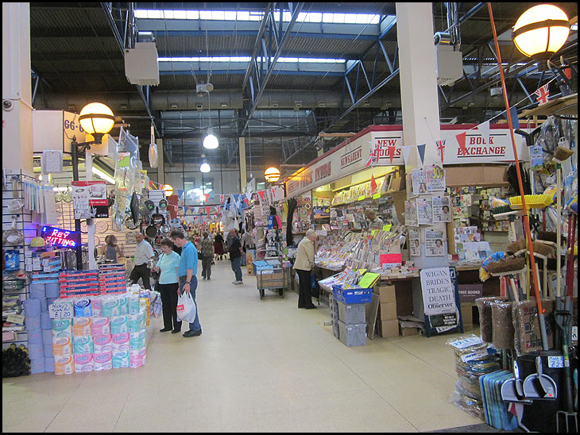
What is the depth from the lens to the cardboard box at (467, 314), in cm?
612.1
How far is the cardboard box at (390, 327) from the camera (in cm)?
587.1
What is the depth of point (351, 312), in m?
5.551
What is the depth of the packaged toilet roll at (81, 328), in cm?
494.1
